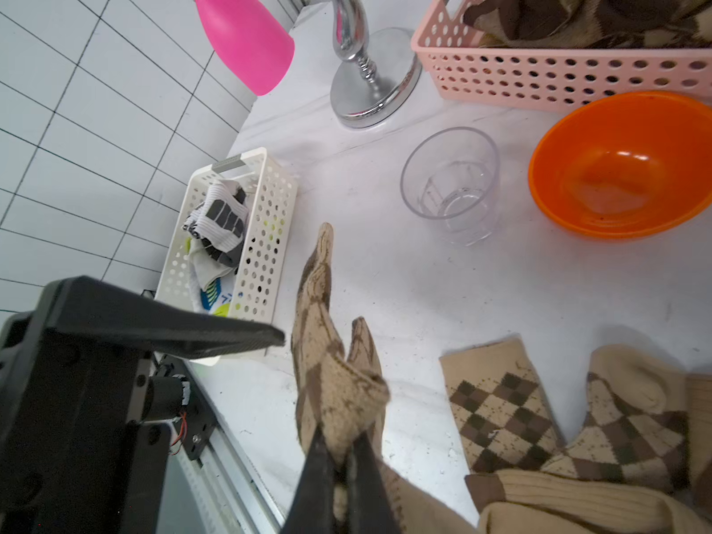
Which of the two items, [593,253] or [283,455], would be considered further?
[283,455]

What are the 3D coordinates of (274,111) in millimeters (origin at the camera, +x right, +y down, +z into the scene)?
(-169, -296, 601)

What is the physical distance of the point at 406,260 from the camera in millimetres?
361

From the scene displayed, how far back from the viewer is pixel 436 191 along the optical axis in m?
0.328

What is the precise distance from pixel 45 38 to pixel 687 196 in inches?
31.68

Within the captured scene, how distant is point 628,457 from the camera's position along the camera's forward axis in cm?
21.1

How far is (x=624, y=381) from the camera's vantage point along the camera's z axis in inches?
9.14

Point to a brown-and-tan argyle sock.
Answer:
(329, 370)

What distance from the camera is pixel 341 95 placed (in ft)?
1.547

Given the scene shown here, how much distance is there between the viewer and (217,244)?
0.413 m

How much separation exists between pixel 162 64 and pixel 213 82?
100 mm

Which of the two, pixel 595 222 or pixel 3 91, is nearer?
pixel 595 222

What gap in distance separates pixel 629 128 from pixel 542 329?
6.52 inches

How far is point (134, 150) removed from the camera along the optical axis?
57.3cm

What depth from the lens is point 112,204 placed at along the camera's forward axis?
578 mm

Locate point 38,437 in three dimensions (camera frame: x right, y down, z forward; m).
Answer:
(-0.105, 0.052, 0.092)

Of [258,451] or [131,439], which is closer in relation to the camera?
[131,439]

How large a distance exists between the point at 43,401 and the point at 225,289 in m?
0.347
